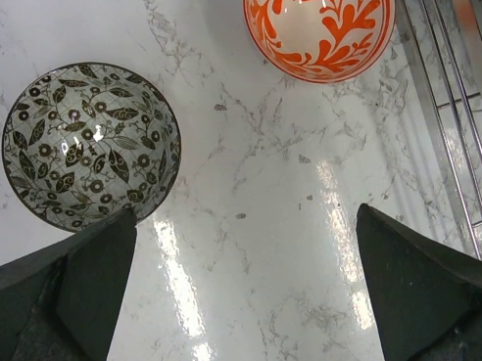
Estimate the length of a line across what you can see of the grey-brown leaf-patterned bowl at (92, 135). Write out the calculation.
Actual span ≈ 11.7 cm
Edge pixels: (3, 158), (179, 131)
Apparent span = √((179 − 3)² + (158 − 131)²) = 178 px
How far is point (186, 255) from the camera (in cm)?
32.4
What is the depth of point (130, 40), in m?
0.317
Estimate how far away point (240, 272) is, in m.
0.331
